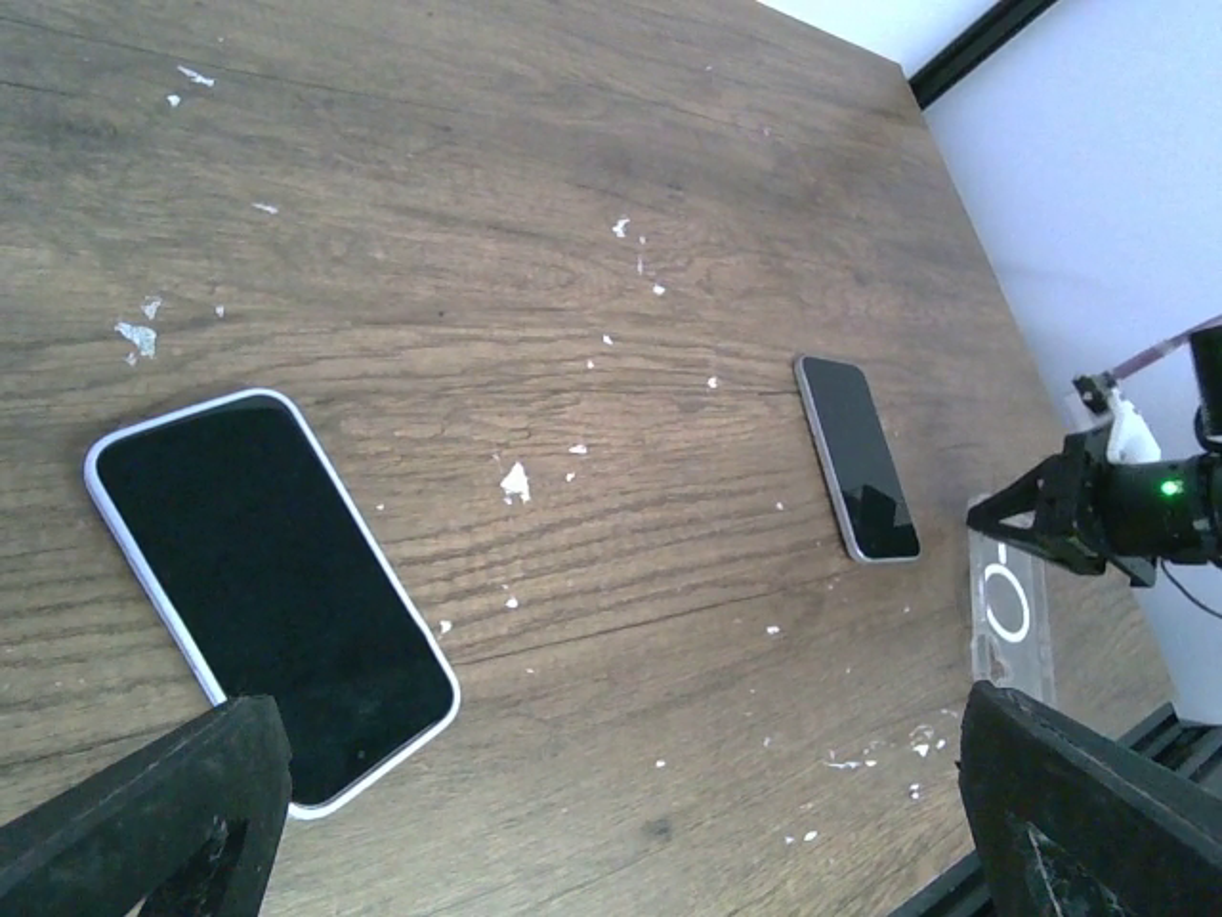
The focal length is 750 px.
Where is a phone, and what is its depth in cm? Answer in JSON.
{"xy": [239, 530], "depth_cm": 27.0}
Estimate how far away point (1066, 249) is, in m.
0.76
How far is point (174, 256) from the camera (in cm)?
30.3
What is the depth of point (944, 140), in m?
0.86
